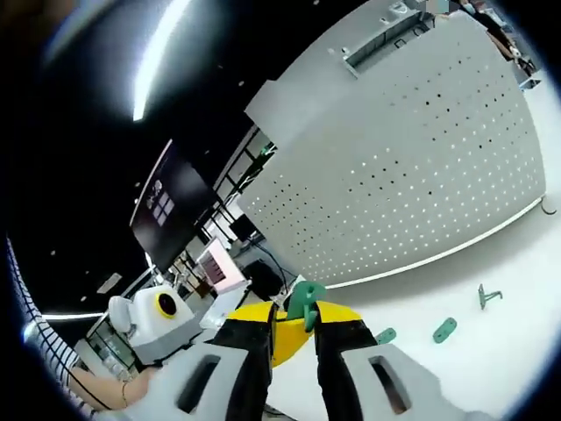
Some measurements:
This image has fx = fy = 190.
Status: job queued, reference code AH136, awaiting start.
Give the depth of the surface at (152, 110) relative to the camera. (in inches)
60.3 inches
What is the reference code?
The reference code is AH136.
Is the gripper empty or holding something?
Holding
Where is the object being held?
Between the yellow fingertips
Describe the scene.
A gripper with yellow fingertips holds a green object above a white surface, where a few other small green pieces lie. A large pale panel full of holes stands behind them. The background is a dark-ceilinged room with bright strip lights, a monitor and assorted equipment.
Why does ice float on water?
Ice floats because it is less dense than liquid water.
